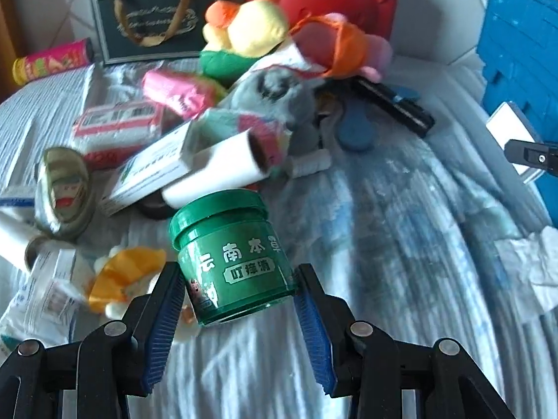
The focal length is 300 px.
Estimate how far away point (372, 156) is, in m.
0.37
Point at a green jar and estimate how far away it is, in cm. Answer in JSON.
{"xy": [235, 267], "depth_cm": 9.7}
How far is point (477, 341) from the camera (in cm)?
19.7
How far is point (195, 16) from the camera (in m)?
0.51
